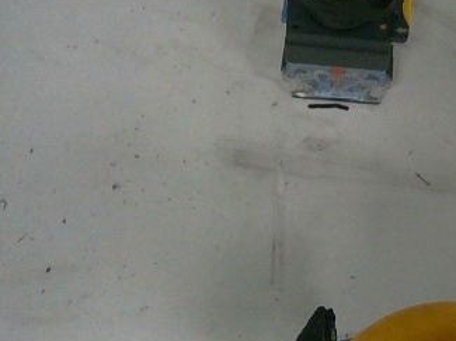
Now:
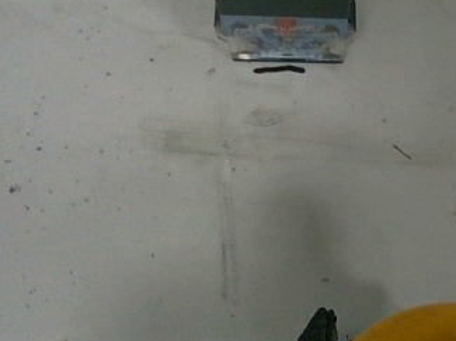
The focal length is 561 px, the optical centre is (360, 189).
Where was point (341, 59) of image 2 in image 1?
[378, 101]
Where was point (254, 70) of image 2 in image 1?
[308, 106]
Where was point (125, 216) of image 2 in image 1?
[199, 214]
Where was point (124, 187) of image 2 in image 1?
[199, 191]
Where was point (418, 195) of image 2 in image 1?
[434, 215]
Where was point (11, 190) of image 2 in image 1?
[114, 187]
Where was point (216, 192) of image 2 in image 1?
[271, 201]
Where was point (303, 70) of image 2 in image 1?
[347, 108]
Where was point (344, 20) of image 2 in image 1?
[383, 72]
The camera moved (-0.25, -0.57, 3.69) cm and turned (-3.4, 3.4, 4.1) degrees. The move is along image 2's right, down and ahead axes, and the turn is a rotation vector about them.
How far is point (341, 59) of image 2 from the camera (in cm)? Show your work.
Same point in image 1: (378, 101)
Lens distortion: small
Without the rotation = (378, 101) rotated by (3.4, -3.4, -4.1) degrees = (337, 67)
Shift in y = 67 - 59 = 8 px, too small to triangulate
Depth ≈ 16.5 cm
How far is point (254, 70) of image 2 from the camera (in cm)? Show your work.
Same point in image 1: (308, 106)
Lens distortion: small
Without the rotation = (308, 106) rotated by (3.4, -3.4, -4.1) degrees = (266, 76)
Shift in x = 266 - 254 = 12 px
Pixels from centre = 266 - 360 = -94 px
Depth = (focal length · move right - pixels from centre · move ahead) / shift = (561 · (-0.25) - (-94) · 3.69) / 12 = (-140.25 - (-346.86)) / 12 = 206.61 / 12 = 17.2 cm
